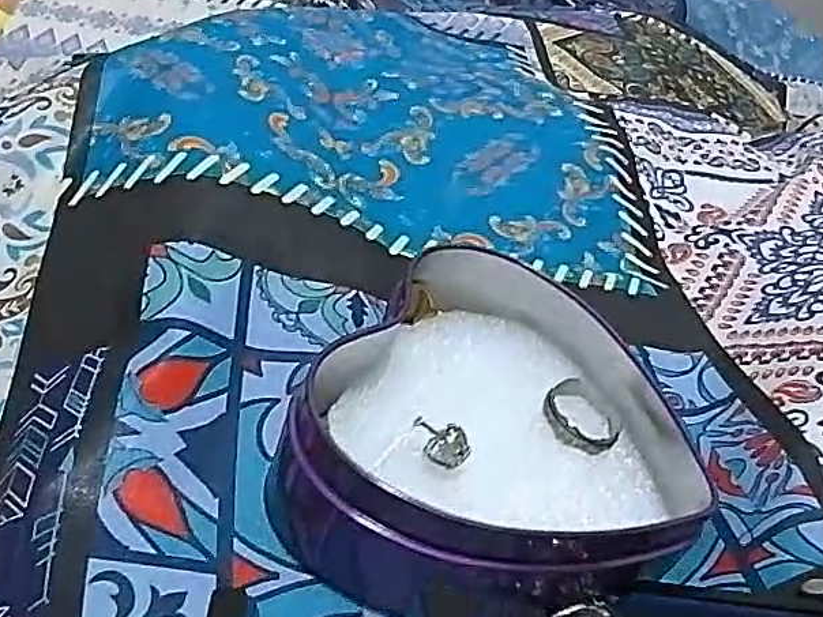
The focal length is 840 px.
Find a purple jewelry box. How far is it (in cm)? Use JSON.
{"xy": [369, 538], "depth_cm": 16.6}
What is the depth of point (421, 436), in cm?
18.7
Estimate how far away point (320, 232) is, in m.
0.254
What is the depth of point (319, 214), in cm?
25.7
